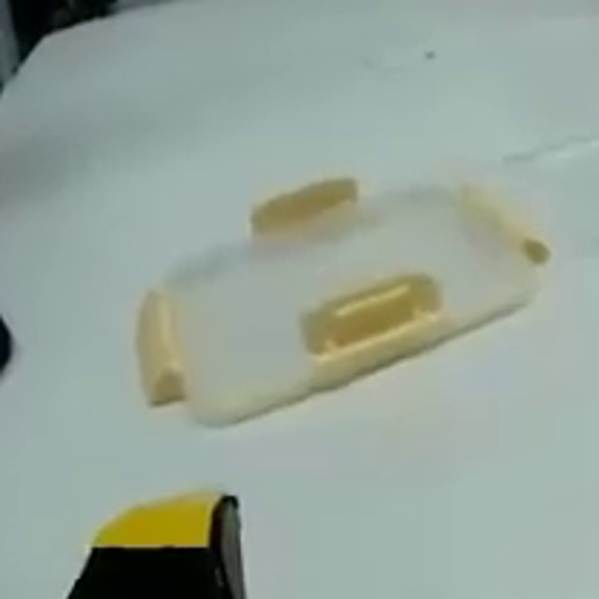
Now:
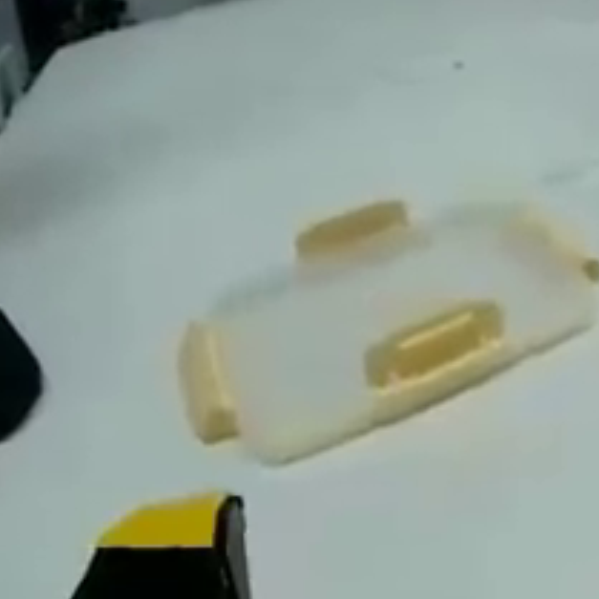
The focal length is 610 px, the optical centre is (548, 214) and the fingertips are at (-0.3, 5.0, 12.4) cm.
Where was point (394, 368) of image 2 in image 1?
[330, 336]
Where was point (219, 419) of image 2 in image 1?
[168, 384]
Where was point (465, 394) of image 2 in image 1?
[402, 363]
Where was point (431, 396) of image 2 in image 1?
[368, 365]
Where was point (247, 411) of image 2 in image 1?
[195, 376]
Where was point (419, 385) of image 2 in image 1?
[355, 353]
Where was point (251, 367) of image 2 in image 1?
[202, 335]
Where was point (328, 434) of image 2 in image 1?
[268, 398]
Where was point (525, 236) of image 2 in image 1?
[474, 216]
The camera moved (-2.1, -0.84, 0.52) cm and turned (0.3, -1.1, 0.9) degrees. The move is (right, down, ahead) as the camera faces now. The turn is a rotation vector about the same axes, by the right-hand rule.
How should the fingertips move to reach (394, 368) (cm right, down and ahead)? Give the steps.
Match in image 1: (330, 336)
Lens distortion: too large to triangulate
Depth ≈ 22.0 cm
Right of the camera ≈ -5.8 cm
Down from the camera ≈ 5.8 cm
Offset = (right, down, depth) - fingertips = (-5.8, 5.8, 22.0) - (-0.3, 5.0, 12.4) = (-5.5, 0.8, 9.6) cm
If I closed now, would that point be between the fingertips? no
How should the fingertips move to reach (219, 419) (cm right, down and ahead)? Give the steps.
Match in image 1: (168, 384)
Lens distortion: too large to triangulate
Depth ≈ 20.7 cm
Right of the camera ≈ -13.1 cm
Down from the camera ≈ 8.2 cm
Offset = (right, down, depth) - fingertips = (-13.1, 8.2, 20.7) - (-0.3, 5.0, 12.4) = (-12.8, 3.2, 8.3) cm
If I closed now, would that point be between the fingertips? no
